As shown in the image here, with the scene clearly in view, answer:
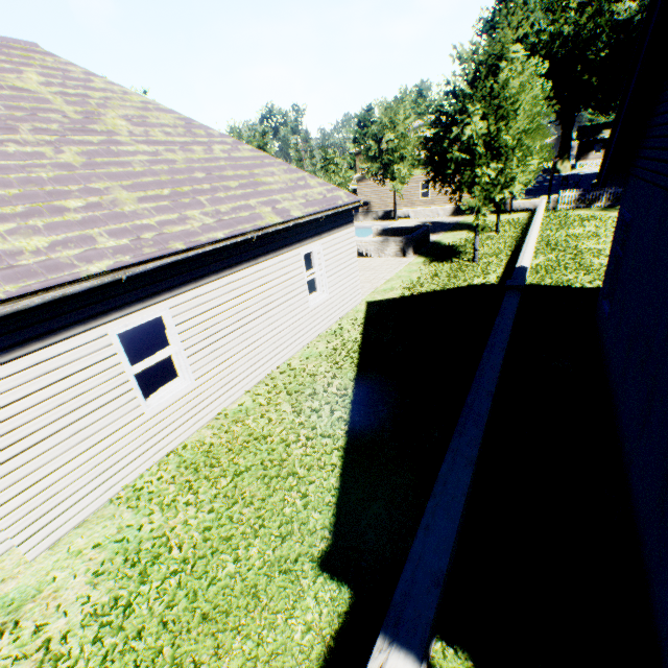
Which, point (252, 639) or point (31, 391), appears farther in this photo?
point (31, 391)

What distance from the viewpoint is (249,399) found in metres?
7.50

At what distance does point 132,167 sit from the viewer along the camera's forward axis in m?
6.46

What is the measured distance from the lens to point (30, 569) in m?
4.52

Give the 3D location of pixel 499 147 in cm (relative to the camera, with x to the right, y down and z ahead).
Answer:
(607, -683, 1225)

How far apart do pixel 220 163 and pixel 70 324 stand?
5.38 metres

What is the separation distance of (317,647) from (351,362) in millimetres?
5555

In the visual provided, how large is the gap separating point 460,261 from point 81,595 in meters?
15.8

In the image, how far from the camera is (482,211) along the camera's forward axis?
507 inches

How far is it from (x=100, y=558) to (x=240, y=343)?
165 inches

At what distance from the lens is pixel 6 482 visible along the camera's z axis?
4.28 meters

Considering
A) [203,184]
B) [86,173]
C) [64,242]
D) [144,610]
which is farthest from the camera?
[203,184]

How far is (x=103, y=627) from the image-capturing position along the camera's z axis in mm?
3773

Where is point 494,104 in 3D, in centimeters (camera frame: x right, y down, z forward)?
(546, -780, 1138)

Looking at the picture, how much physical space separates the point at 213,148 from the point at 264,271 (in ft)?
11.8

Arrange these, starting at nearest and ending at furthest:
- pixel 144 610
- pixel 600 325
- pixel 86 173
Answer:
1. pixel 144 610
2. pixel 86 173
3. pixel 600 325

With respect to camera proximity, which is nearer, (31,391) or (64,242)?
(31,391)

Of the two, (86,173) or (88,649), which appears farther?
(86,173)

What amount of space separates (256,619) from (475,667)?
222 cm

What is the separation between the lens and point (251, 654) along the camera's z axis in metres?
3.35

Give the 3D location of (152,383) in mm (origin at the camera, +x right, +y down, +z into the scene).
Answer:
(-4710, 1290, 8688)

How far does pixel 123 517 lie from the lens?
508cm

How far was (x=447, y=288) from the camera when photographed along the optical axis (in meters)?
12.2
